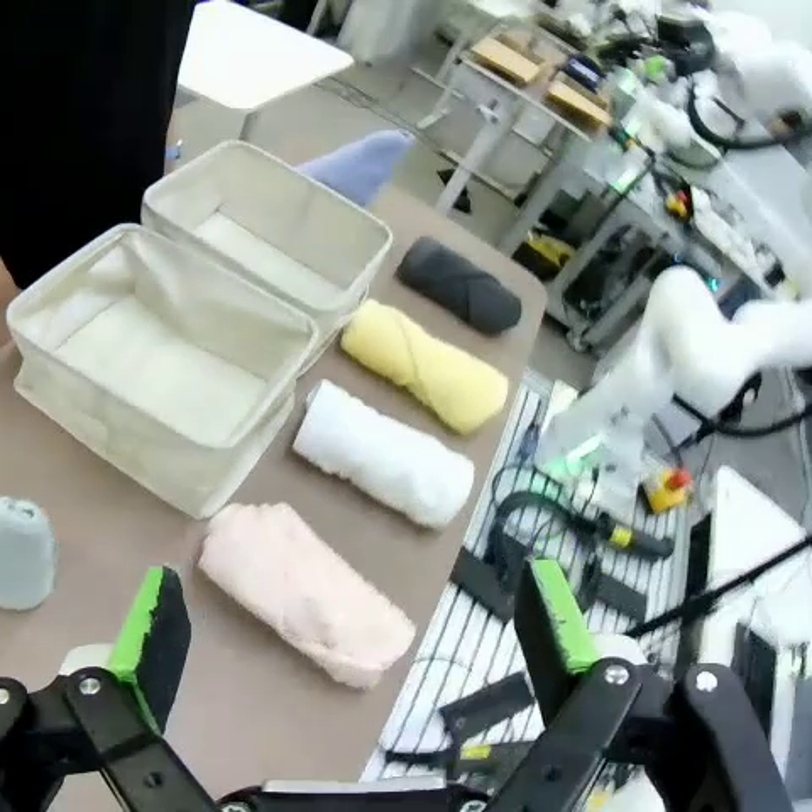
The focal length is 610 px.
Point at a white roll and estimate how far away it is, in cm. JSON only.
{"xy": [393, 460], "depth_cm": 67.5}
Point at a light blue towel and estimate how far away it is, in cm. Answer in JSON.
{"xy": [359, 168], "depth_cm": 91.3}
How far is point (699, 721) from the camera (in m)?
0.081
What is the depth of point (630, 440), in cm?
99.9
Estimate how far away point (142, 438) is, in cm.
57.2
